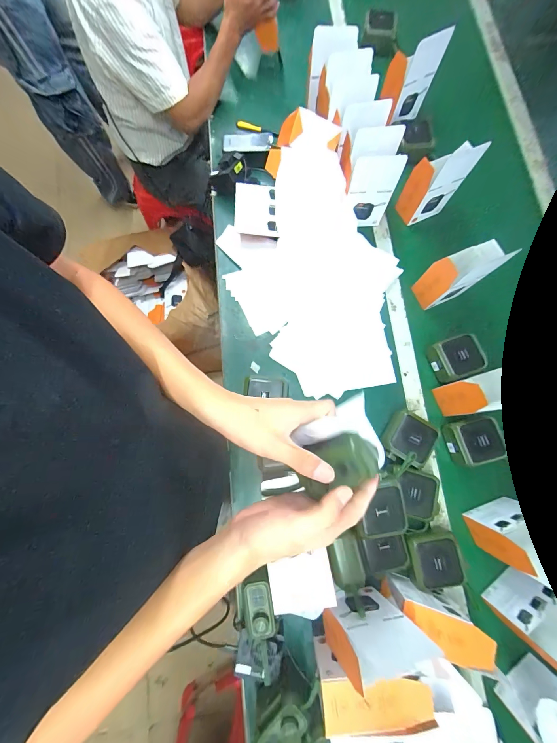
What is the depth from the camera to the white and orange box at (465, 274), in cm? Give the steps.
Edge pixels: (417, 300), (520, 249)
Actual size parallel to the image plane: about 23.7 cm
Size in pixels = sqrt((520 - 417)^2 + (300 - 249)^2) = 115 px
Focal length: about 280 px
Depth = focal length * actual size / size in pixels = 280 * 23.7 / 115 = 57.7 cm
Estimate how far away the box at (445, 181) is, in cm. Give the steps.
Edge pixels: (467, 141), (404, 223)
Actual size parallel to the image plane: about 23.0 cm
Size in pixels = sqrt((467 - 404)^2 + (223 - 141)^2) = 103 px
Depth = focal length * actual size / size in pixels = 280 * 23.0 / 103 = 62.5 cm
